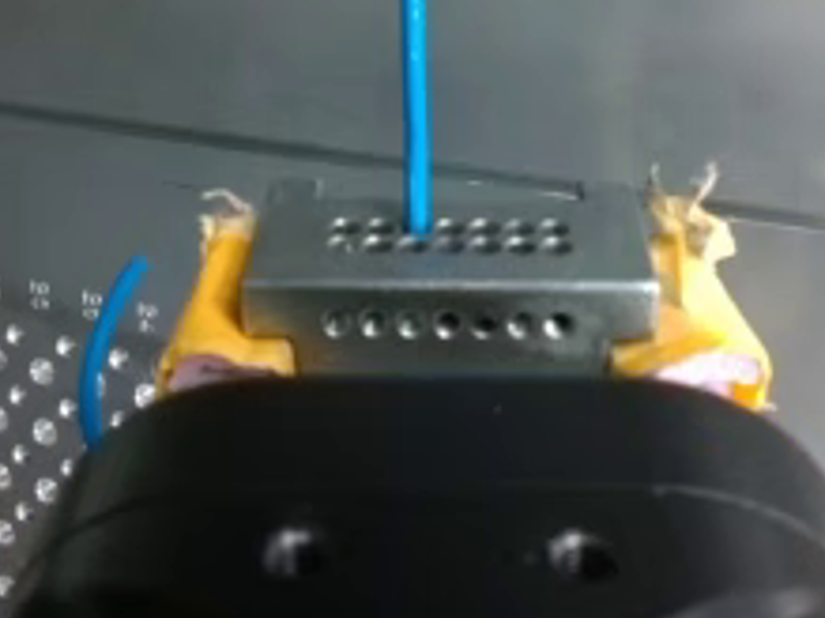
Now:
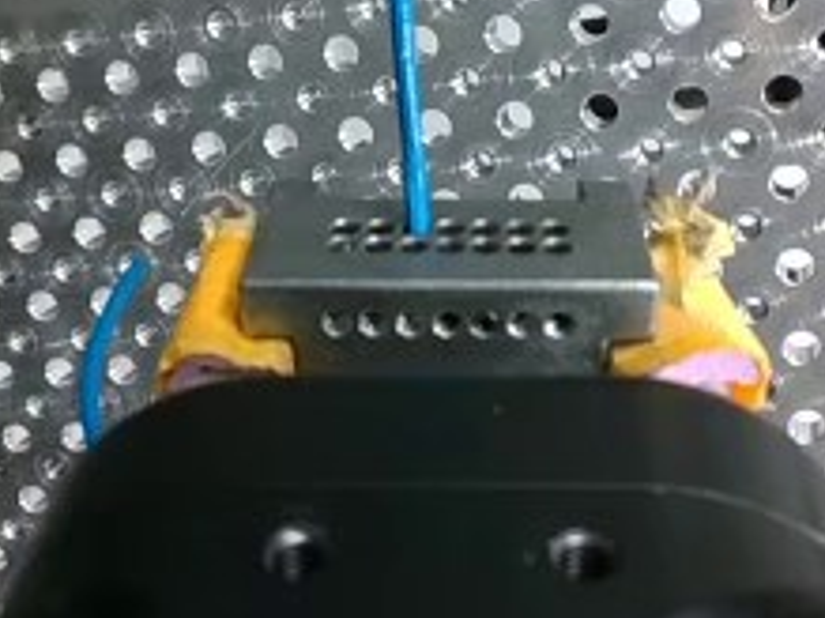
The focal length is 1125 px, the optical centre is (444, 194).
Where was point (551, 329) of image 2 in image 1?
moved
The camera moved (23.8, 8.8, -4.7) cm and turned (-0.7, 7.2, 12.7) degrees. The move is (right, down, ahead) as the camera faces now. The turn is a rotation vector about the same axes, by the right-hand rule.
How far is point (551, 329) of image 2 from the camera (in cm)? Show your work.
Same point in image 1: it moved, so can't triangulate
Depth by eye ≈ 11.4 cm
